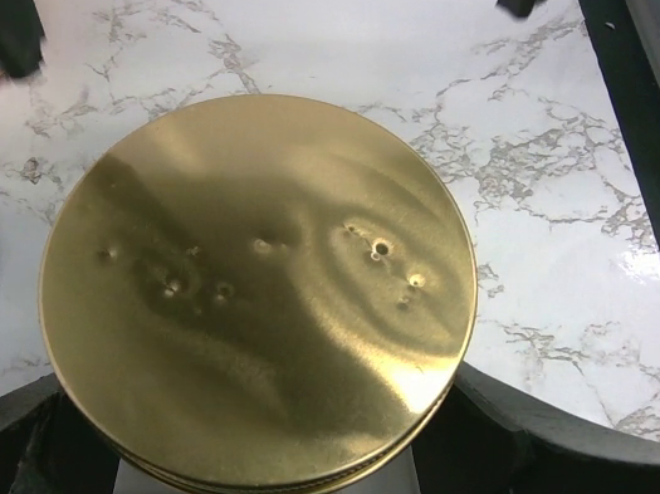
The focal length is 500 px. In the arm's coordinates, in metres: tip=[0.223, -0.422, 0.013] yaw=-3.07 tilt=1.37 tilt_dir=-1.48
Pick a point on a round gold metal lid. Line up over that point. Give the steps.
Round gold metal lid: pixel (259, 273)
Going straight down, the gripper lands at: (268, 346)
Gap right in the image ≈ 0.003 m
Gap up in the image ≈ -0.010 m (as if seen from straight overhead; perspective puts the point's pixel above the landing spot)
Image right, in the arm's axes = (cos(yaw), sin(yaw)) = (cos(-3.07), sin(-3.07)) = (-0.997, -0.072)
Image up, in the arm's axes = (-sin(yaw), cos(yaw)) = (0.072, -0.997)
Move = gap right * image right + gap up * image up = 0.003 * (-0.997, -0.072) + (-0.010) * (0.072, -0.997) = (-0.004, 0.010) m
New position = tip + move = (0.223, -0.422) + (-0.004, 0.010) = (0.219, -0.412) m
Length of the move = sqrt((-0.004)^2 + 0.010^2) = 0.011 m
Lined up already (within 0.02 m)? 0.011 < 0.02, so yes
